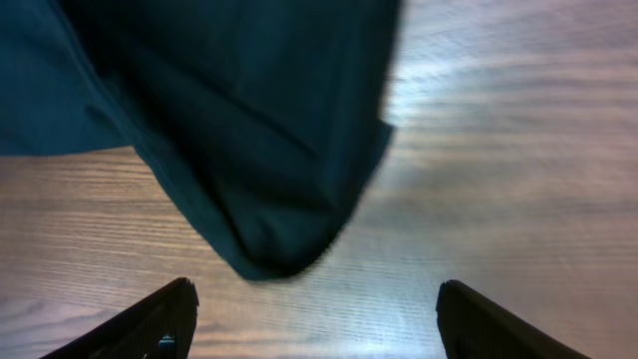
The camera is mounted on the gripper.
<question>How far is the garment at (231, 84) from the end effector fingertips in cm? Tell me briefly.</question>
<answer>It measures 15.1cm.</answer>
